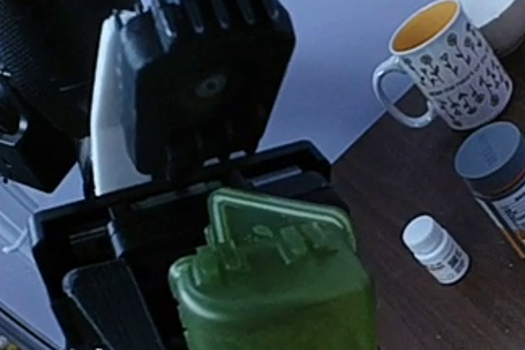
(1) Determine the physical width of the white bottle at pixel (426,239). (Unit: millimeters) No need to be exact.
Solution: 31 mm
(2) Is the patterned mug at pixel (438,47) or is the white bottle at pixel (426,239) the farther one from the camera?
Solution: the patterned mug
